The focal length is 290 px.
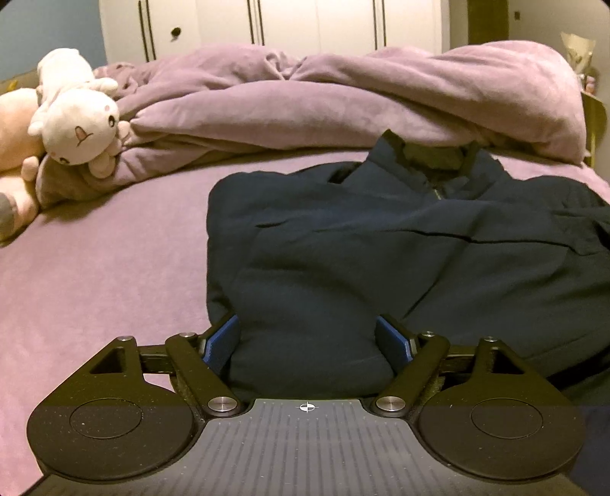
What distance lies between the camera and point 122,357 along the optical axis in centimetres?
7.9

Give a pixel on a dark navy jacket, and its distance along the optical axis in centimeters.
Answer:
(381, 237), 17.5 centimeters

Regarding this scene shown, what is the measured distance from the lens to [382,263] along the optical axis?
6.62 inches

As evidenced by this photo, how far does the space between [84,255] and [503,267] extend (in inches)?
18.29

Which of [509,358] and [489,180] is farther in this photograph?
[489,180]

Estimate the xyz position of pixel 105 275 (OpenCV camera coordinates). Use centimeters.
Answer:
(-23.0, 2.6, 27.1)

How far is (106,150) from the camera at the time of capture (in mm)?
422

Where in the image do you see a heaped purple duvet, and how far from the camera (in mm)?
(343, 99), 415 mm

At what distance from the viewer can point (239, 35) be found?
55.71 inches

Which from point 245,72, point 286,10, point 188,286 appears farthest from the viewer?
point 286,10

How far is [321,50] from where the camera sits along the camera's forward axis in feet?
4.92

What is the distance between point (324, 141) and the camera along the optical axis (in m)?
0.44

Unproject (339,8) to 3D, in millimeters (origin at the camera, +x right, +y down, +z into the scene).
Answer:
(214, -1534, 1298)

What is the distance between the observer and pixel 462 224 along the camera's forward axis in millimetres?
179

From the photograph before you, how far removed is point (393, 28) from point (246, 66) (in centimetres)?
155.5

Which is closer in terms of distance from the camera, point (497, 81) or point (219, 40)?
point (497, 81)

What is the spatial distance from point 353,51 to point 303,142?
1.57 meters

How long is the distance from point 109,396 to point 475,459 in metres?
0.09

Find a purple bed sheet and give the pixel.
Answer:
[106, 267]

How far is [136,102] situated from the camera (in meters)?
0.46
